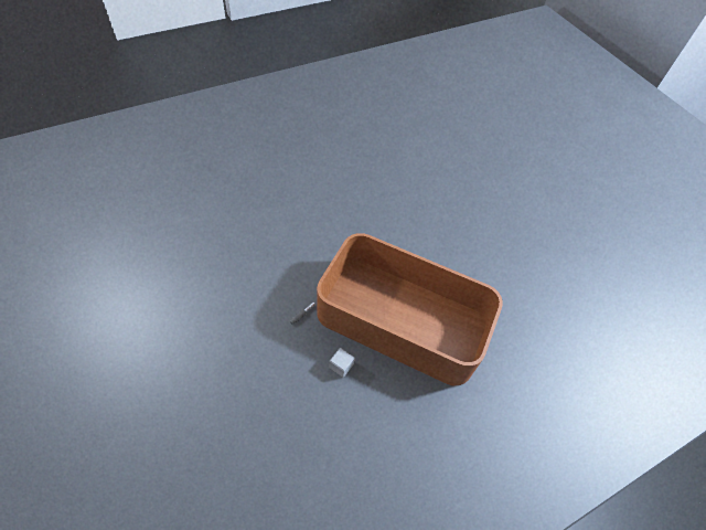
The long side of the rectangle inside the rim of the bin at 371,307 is 0.206 m.
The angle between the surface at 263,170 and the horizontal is 0°.
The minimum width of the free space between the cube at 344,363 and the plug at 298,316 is 0.070 m.
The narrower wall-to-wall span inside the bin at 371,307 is 0.110 m.
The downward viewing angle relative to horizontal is 55°.
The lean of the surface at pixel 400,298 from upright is 90°.
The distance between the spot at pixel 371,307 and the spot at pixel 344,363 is 0.097 m.
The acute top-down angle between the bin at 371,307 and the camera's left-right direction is 26°.
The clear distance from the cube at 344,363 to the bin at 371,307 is 0.026 m.
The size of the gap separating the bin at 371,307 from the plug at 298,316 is 0.005 m.
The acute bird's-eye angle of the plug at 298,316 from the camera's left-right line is 47°.
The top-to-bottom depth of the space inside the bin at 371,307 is 0.059 m.
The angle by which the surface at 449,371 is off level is 90°.
